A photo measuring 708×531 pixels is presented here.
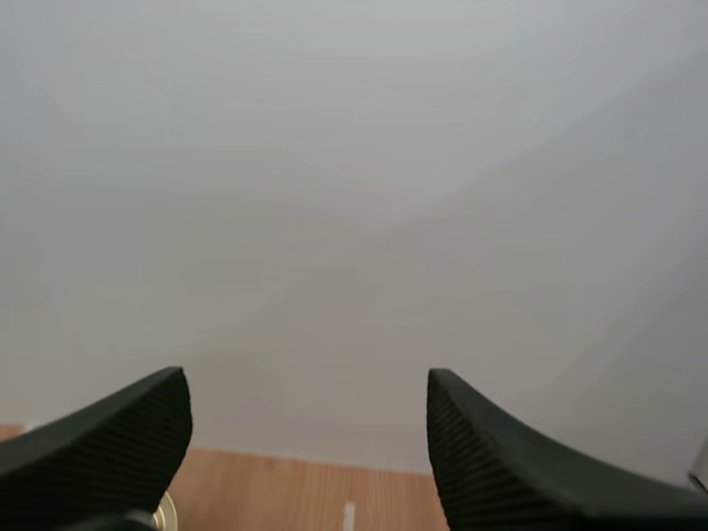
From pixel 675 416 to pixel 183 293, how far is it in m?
0.602

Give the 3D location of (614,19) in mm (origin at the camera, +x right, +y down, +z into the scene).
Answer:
(207, -201, 343)

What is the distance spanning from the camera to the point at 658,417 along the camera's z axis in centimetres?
51.8

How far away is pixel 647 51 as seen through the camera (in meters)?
0.353

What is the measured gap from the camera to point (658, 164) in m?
0.396

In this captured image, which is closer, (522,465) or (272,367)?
(522,465)

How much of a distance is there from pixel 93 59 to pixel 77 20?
3.1cm

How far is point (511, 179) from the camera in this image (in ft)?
1.356

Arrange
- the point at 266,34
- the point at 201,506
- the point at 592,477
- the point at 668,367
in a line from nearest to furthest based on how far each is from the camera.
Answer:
the point at 592,477, the point at 266,34, the point at 201,506, the point at 668,367

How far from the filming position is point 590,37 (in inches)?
13.81

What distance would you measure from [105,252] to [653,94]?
0.559 m

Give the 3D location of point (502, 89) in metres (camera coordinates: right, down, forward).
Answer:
(0.127, -0.158, 0.375)

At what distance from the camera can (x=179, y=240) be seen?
0.463m

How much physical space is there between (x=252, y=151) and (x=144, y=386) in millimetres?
358

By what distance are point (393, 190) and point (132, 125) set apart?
0.862 ft

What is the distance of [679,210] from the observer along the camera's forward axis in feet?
1.360

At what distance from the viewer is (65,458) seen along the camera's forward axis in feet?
0.226

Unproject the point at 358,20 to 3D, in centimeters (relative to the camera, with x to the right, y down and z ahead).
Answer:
(0.1, -21.0, 36.0)

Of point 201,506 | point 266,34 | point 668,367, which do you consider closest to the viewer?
point 266,34

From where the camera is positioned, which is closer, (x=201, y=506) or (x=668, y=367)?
(x=201, y=506)

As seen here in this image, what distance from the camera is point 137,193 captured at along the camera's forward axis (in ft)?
1.457

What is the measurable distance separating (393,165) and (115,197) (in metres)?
0.290

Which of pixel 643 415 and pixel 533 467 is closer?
pixel 533 467
